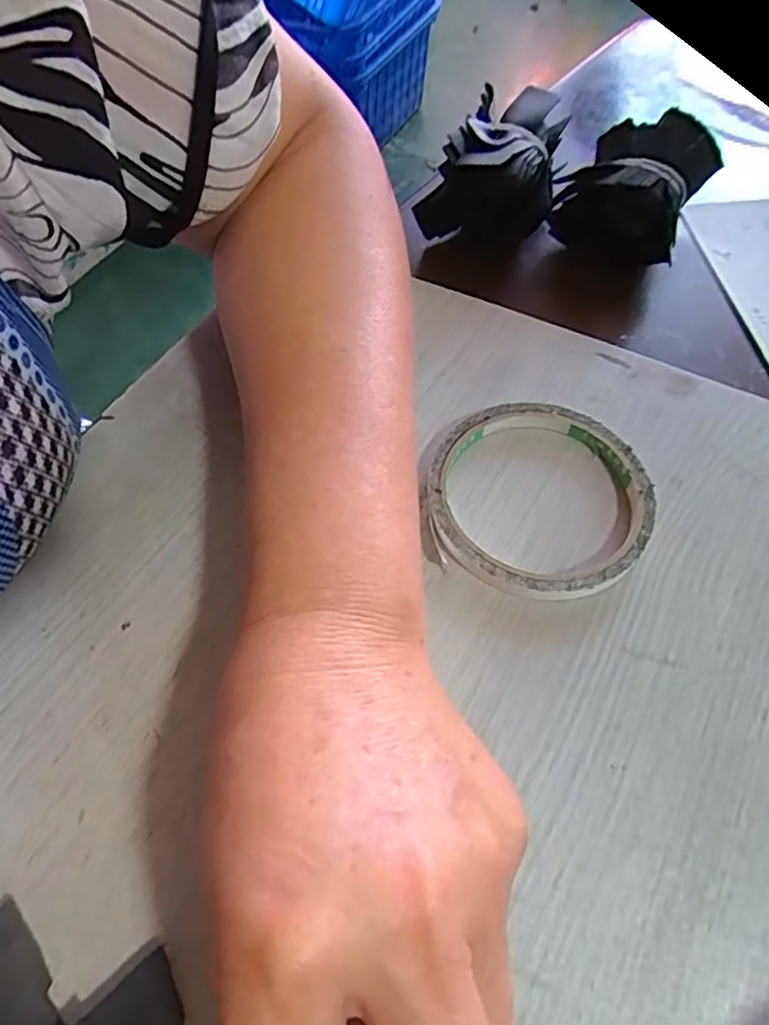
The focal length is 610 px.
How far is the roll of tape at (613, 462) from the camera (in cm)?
24.6
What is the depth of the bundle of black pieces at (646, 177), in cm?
32.8
